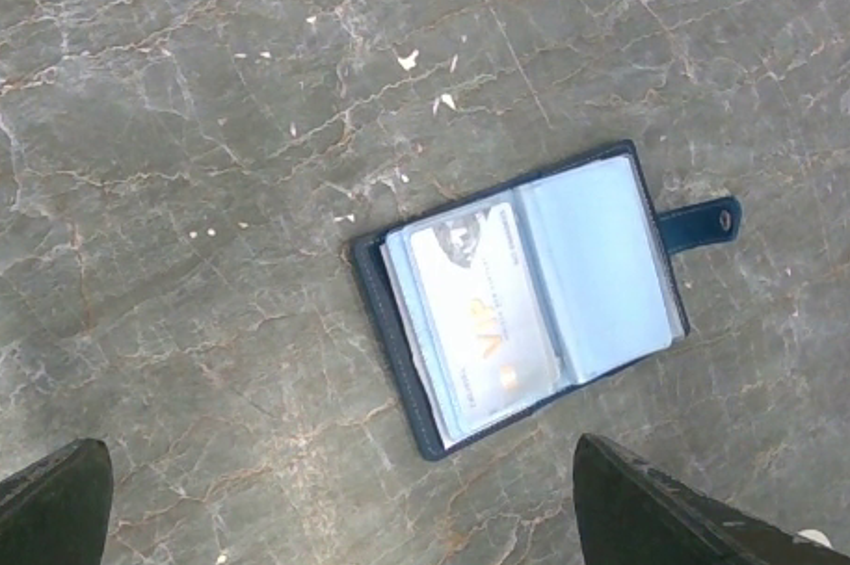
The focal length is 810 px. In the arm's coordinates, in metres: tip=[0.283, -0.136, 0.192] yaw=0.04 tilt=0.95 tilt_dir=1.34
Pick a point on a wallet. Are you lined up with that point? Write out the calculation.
Wallet: at (519, 294)
Going straight down, the gripper lands at: (184, 411)
Gap right in the picture ≈ 0.149 m
Gap up in the picture ≈ 0.050 m
Picture right, in the arm's axes = (cos(yaw), sin(yaw)) = (cos(0.04), sin(0.04)) = (0.999, 0.040)
Picture up, in the arm's axes = (-sin(yaw), cos(yaw)) = (-0.040, 0.999)
Move = gap right × picture right + gap up × picture up = 0.149 × (0.999, 0.040) + 0.050 × (-0.040, 0.999) = (0.147, 0.056) m
Target = tip + move = (0.283, -0.136) + (0.147, 0.056) = (0.430, -0.080) m
Distance to move = √(0.147² + 0.056²) = 0.157 m
Lined up (within 0.02 m)? 0.157 ≥ 0.02, so no
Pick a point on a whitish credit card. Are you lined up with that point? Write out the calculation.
Whitish credit card: at (471, 266)
Going straight down, the gripper lands at: (184, 411)
Gap right in the picture ≈ 0.124 m
Gap up in the picture ≈ 0.061 m
Picture right, in the arm's axes = (cos(yaw), sin(yaw)) = (cos(0.04), sin(0.04)) = (0.999, 0.040)
Picture up, in the arm's axes = (-sin(yaw), cos(yaw)) = (-0.040, 0.999)
Move = gap right × picture right + gap up × picture up = 0.124 × (0.999, 0.040) + 0.061 × (-0.040, 0.999) = (0.121, 0.066) m
Target = tip + move = (0.283, -0.136) + (0.121, 0.066) = (0.404, -0.070) m
Distance to move = √(0.121² + 0.066²) = 0.138 m
Lined up (within 0.02 m)? 0.138 ≥ 0.02, so no
